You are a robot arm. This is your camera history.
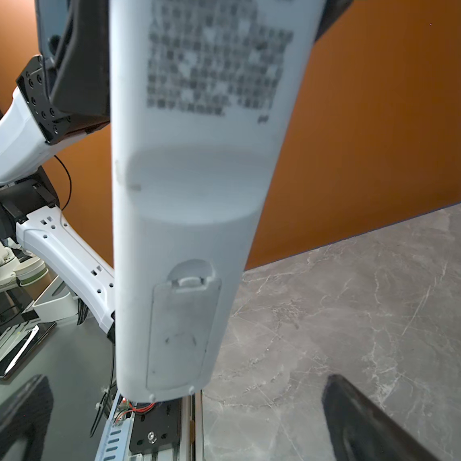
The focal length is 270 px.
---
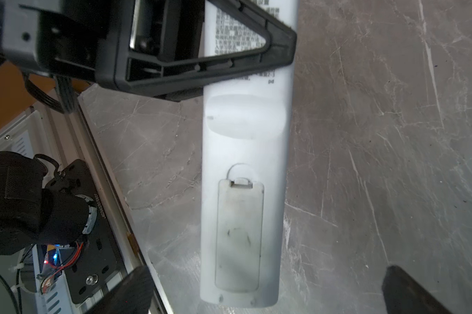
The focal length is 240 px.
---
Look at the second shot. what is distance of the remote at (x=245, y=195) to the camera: 12.8cm
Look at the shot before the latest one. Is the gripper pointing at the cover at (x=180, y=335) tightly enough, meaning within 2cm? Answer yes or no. yes
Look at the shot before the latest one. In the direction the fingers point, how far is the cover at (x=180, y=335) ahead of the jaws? 1.6cm
